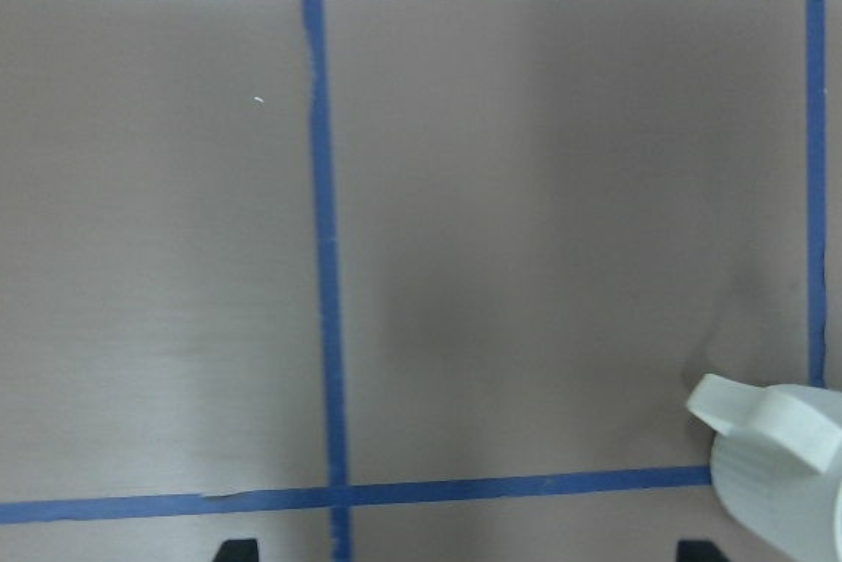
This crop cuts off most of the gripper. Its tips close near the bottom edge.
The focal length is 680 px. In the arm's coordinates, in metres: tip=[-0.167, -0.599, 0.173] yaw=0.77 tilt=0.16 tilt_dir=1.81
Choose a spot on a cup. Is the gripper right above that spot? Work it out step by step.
Cup: pixel (792, 462)
Spot straight below the gripper: (411, 439)
Gap right in the image ≈ 0.149 m
Gap up in the image ≈ -0.003 m
Image right, in the arm's axes = (cos(yaw), sin(yaw)) = (cos(0.77), sin(0.77)) = (0.718, 0.696)
Image up, in the arm's axes = (-sin(yaw), cos(yaw)) = (-0.696, 0.718)
Move = gap right × image right + gap up × image up = 0.149 × (0.718, 0.696) + (-0.003) × (-0.696, 0.718) = (0.109, 0.102) m
Goal = tip + move = (-0.167, -0.599) + (0.109, 0.102) = (-0.058, -0.497) m
Distance to move = √(0.109² + 0.102²) = 0.149 m
Lined up (within 0.02 m)? 0.149 ≥ 0.02, so no
